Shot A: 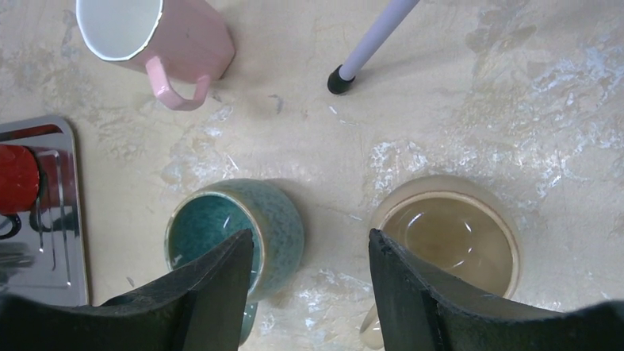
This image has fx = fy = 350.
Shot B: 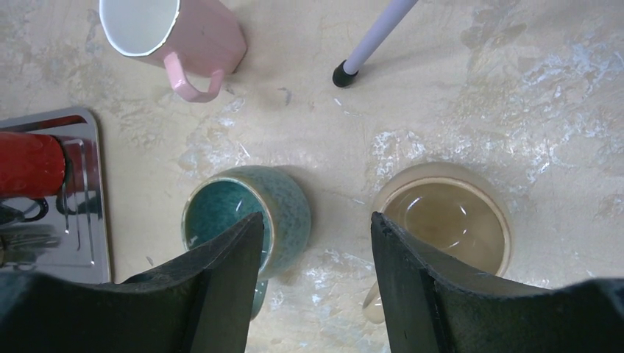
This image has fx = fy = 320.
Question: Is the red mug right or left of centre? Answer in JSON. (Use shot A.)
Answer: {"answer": "left"}

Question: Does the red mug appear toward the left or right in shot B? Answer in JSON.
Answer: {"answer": "left"}

